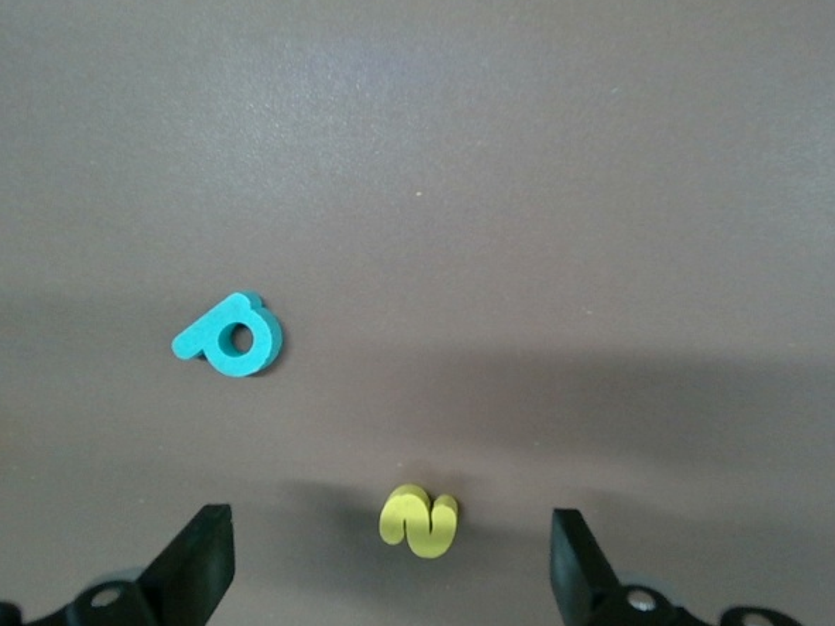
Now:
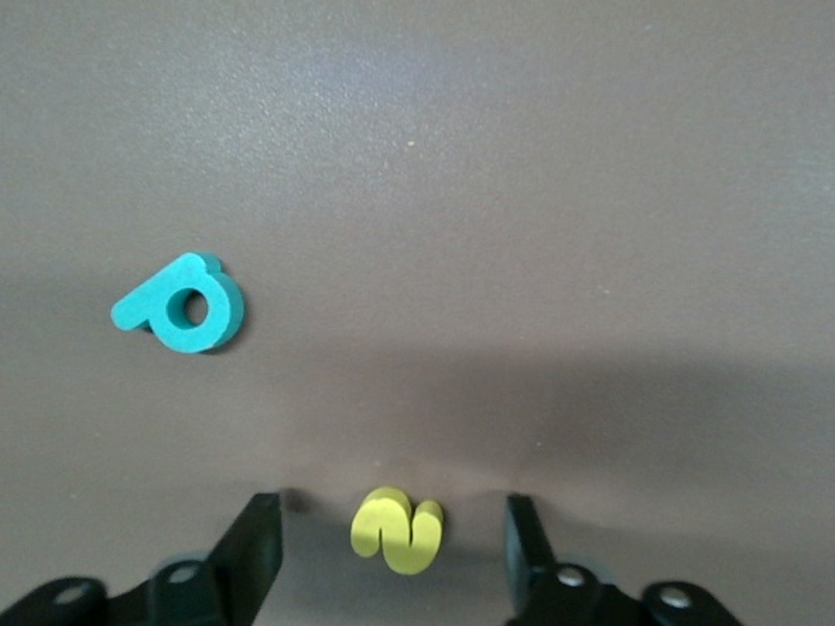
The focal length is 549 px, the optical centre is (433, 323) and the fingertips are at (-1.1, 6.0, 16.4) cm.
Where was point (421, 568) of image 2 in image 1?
[440, 553]
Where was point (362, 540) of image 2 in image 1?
[389, 530]
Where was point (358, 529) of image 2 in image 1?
[385, 520]
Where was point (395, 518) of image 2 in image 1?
[417, 511]
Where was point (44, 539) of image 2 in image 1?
[117, 538]
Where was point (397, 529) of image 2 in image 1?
[419, 519]
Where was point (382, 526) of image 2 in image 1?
[405, 517]
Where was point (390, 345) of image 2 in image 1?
[408, 363]
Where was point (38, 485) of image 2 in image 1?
[111, 492]
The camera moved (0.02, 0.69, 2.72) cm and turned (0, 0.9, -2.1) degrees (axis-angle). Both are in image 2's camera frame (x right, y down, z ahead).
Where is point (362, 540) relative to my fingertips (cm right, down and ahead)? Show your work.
In image 1: (389, 530)
Lens distortion: small, but the point shifts too little to triangulate reliably
Depth: about 15.2 cm
Right of the camera = (x - centre x) * depth / focal length = (362 - 433) * 15.2 / 549 = -2.0 cm
Down from the camera = (y - centre y) * depth / focal length = (540 - 323) * 15.2 / 549 = 6.0 cm
From the fingertips = (right, down, depth) - fingertips = (-2.0, 6.0, 15.2) - (-1.1, 6.0, 16.4) = (-0.9, 0.0, -1.2) cm
Between the fingers? yes
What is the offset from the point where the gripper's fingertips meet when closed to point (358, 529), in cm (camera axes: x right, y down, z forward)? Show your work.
In image 1: (385, 520)
Lens distortion: small, but the point shifts too little to triangulate reliably
Depth: about 15.1 cm
Right of the camera = (x - centre x) * depth / focal length = (358 - 433) * 15.1 / 549 = -2.1 cm
Down from the camera = (y - centre y) * depth / focal length = (529 - 323) * 15.1 / 549 = 5.7 cm
From the fingertips = (right, down, depth) - fingertips = (-2.1, 5.7, 15.1) - (-1.1, 6.0, 16.4) = (-1.0, -0.3, -1.3) cm
Between the fingers? yes
